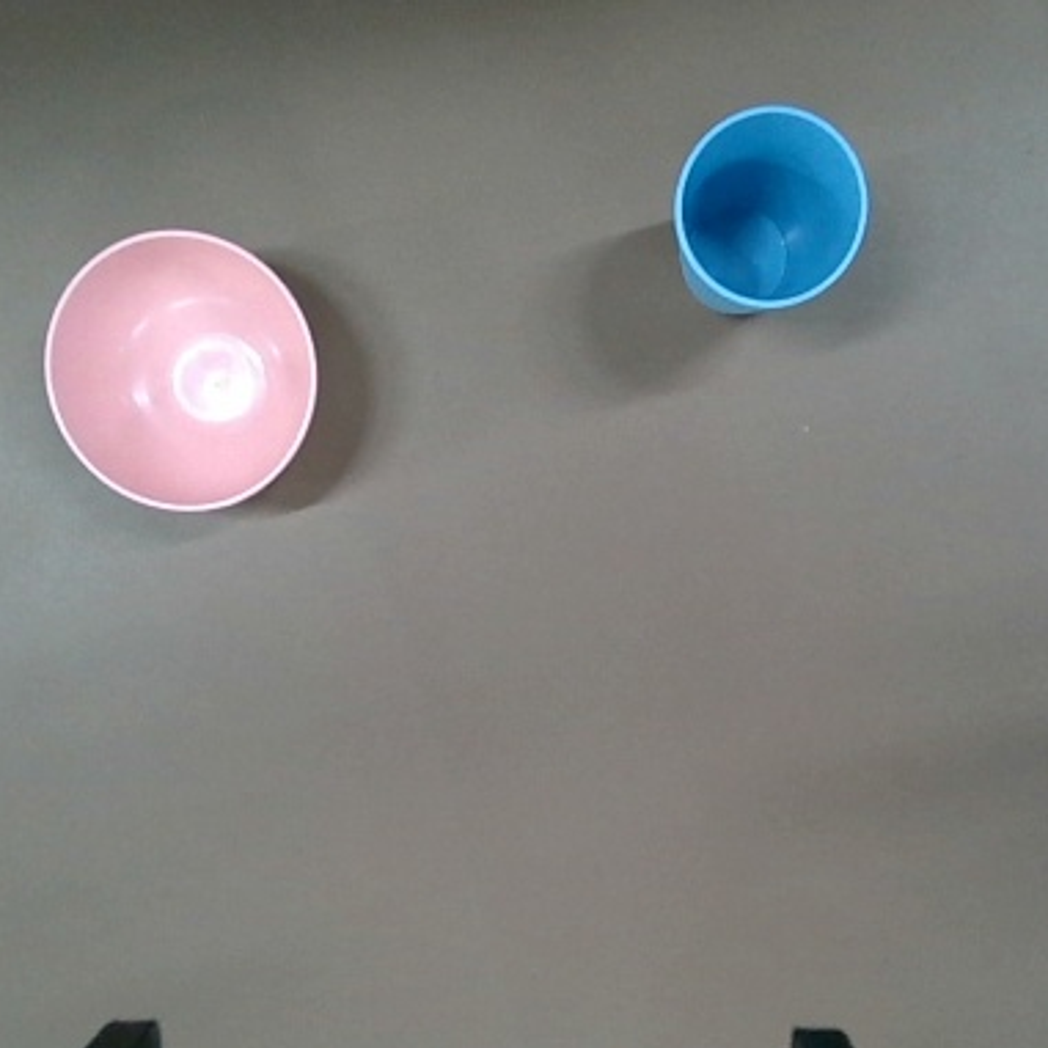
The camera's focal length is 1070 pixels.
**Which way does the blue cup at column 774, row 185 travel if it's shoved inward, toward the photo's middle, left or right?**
Left

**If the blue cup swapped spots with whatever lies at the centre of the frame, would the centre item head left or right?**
Right

